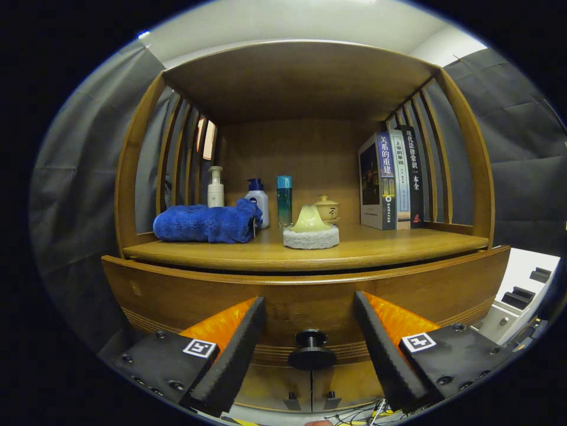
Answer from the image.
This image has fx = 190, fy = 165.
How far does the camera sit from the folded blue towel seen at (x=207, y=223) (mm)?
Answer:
It's roughly 279 mm from the lens.
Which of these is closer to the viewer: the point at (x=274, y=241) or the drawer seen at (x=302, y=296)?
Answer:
The drawer seen at (x=302, y=296) sits closer.
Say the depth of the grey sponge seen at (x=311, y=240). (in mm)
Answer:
The depth is 241 mm.
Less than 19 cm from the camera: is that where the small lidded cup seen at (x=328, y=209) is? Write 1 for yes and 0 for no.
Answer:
0
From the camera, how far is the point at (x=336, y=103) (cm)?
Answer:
About 44.3 cm.
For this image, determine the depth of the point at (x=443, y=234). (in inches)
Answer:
Maybe 10.0 in.
